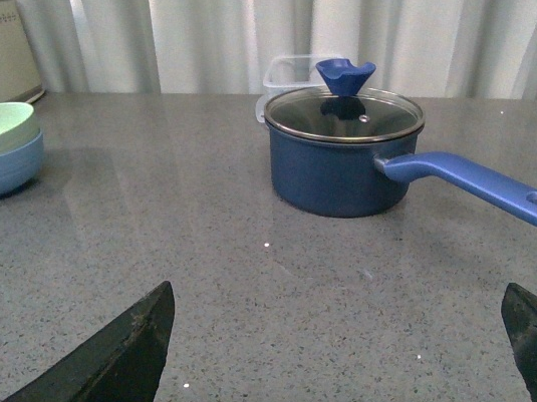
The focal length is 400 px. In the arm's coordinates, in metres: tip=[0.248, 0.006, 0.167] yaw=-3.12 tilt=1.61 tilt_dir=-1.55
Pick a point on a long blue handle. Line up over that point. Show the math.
Long blue handle: pixel (482, 189)
Going straight down, the gripper lands: below the picture
Gap right in the picture ≈ 0.117 m
Gap up in the picture ≈ 0.171 m
Picture right, in the arm's axes = (cos(yaw), sin(yaw)) = (cos(-3.12), sin(-3.12)) = (-1.000, -0.022)
Picture up, in the arm's axes = (-sin(yaw), cos(yaw)) = (0.022, -1.000)
Move = gap right * picture right + gap up * picture up = 0.117 * (-1.000, -0.022) + 0.171 * (0.022, -1.000) = (-0.113, -0.174) m
Goal = tip + move = (0.248, 0.006) + (-0.113, -0.174) = (0.135, -0.168) m
Length of the move = sqrt((-0.113)^2 + (-0.174)^2) = 0.207 m
Lined up before moving (within 0.02 m)? 0.207 >= 0.02, so no
